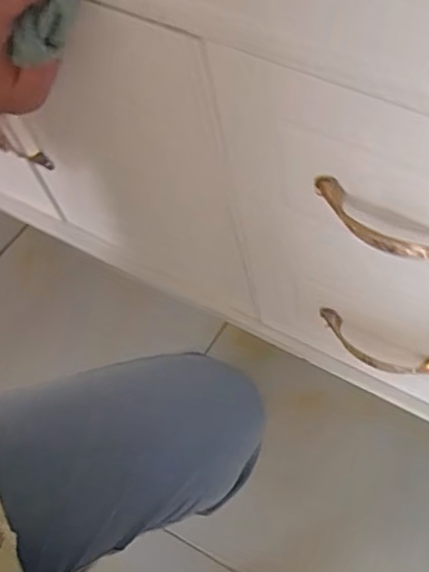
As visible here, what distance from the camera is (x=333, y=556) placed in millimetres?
756

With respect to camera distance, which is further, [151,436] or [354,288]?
[151,436]

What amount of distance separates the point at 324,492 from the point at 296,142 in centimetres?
58.3

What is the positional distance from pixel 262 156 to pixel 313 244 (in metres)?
0.073

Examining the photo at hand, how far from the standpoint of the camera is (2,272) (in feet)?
4.185

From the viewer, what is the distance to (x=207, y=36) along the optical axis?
13.30 inches

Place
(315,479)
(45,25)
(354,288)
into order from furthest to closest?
(315,479) > (354,288) > (45,25)

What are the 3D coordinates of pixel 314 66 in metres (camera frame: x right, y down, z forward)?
(0.051, -0.105, 0.310)

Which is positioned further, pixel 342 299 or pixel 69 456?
pixel 69 456

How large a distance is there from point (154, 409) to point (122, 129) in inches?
9.64

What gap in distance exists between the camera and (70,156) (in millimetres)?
581

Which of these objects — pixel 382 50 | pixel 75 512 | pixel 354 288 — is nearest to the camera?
pixel 382 50

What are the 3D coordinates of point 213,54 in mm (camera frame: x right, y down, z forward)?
(2, -121, 347)

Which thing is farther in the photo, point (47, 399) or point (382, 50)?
point (47, 399)

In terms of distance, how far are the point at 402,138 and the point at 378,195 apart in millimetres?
50

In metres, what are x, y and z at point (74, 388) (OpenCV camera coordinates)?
(-0.126, 0.097, 0.562)

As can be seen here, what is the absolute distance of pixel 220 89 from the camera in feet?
1.206

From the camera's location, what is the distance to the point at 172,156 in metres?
0.465

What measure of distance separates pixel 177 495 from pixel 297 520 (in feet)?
1.050

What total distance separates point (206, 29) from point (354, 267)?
6.92 inches

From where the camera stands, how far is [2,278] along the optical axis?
128.0cm

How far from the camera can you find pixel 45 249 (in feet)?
4.107

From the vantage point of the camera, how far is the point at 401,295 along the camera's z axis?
1.349 ft
